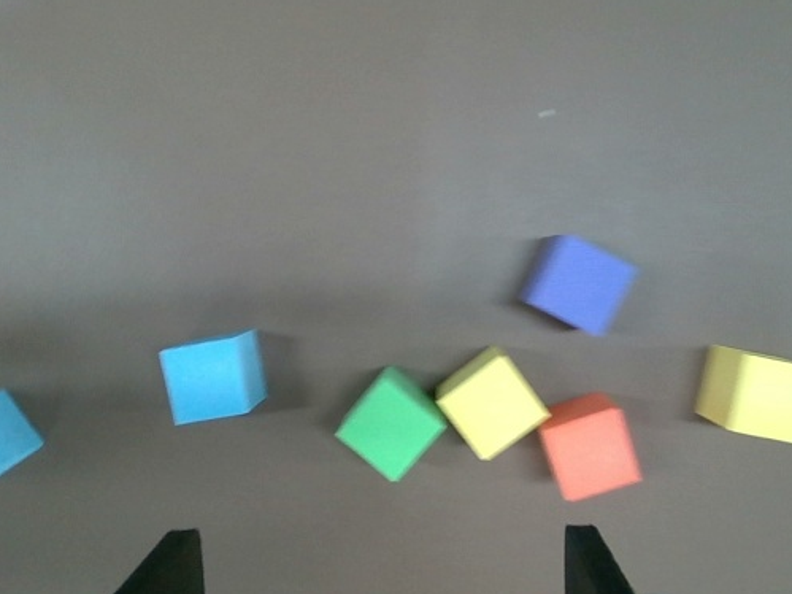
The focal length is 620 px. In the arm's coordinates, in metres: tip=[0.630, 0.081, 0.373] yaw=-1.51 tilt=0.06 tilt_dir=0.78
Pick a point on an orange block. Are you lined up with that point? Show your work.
Orange block: at (591, 448)
Spot straight below the gripper: (425, 351)
Offset right in the image ≈ 0.132 m
Offset up in the image ≈ -0.073 m
Image right, in the arm's axes = (cos(yaw), sin(yaw)) = (cos(-1.51), sin(-1.51)) = (0.061, -0.998)
Image up, in the arm's axes = (-sin(yaw), cos(yaw)) = (0.998, 0.061)
Move = offset right * image right + offset up * image up = 0.132 * (0.061, -0.998) + (-0.073) * (0.998, 0.061) = (-0.065, -0.136) m
Target = tip + move = (0.630, 0.081) + (-0.065, -0.136) = (0.565, -0.055) m
Distance to move = sqrt((-0.065)^2 + (-0.136)^2) = 0.151 m
Lined up (within 0.02 m)? 0.151 >= 0.02, so no
